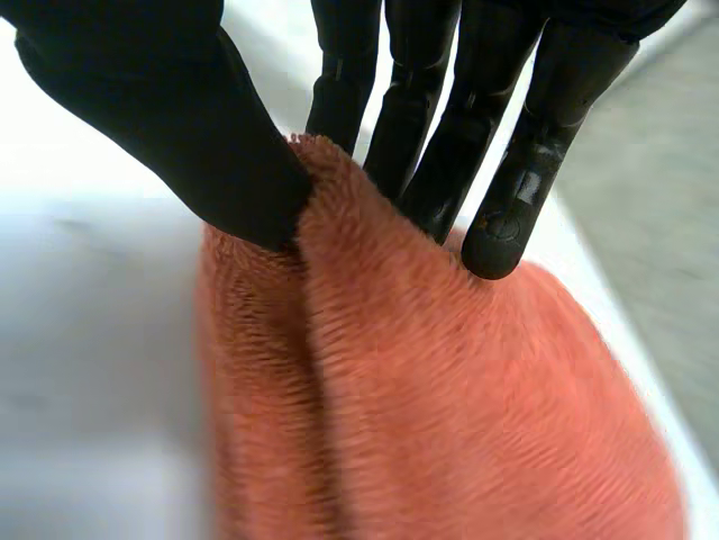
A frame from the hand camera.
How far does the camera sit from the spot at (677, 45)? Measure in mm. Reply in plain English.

Approximately 706 millimetres.

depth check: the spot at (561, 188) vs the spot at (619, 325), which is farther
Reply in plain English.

The spot at (561, 188), by depth.

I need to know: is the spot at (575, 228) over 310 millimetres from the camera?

yes

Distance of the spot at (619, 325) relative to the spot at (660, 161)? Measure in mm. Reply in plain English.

About 273 millimetres apart.

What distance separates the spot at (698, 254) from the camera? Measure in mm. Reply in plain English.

Its depth is about 595 millimetres.

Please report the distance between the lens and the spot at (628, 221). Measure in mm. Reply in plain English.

I'd say 677 millimetres.

